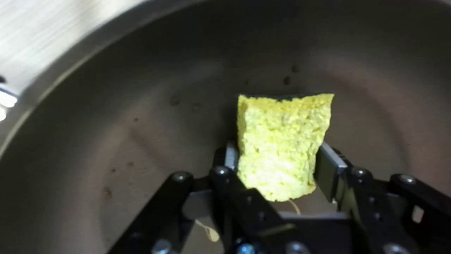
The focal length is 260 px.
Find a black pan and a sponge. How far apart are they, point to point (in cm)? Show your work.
Black pan: at (119, 120), depth ≈ 15.2 cm
Sponge: at (282, 125), depth ≈ 13.7 cm
Difference in the image plane ≈ 9.3 cm
Depth difference = 15.2 − 13.7 = 1.5 cm
Straight-line distance = √(difference in the image plane² + depth difference²) = √(9.3² + 1.5²) = 9.4 cm
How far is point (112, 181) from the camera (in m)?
0.169
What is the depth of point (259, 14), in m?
0.133
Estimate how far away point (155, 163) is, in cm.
16.7
